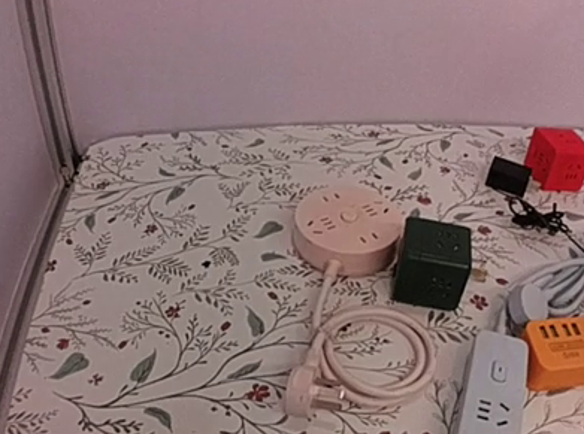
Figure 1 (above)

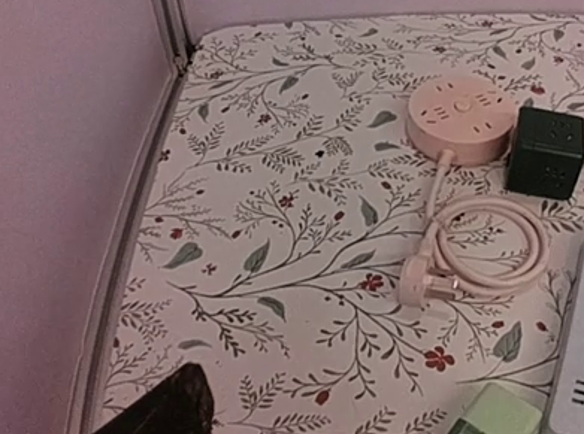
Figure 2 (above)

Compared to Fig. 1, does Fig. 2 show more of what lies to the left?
yes
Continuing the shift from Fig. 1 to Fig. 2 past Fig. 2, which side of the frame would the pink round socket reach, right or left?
right
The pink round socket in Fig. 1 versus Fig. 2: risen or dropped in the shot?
dropped
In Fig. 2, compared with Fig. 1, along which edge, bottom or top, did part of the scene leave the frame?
top
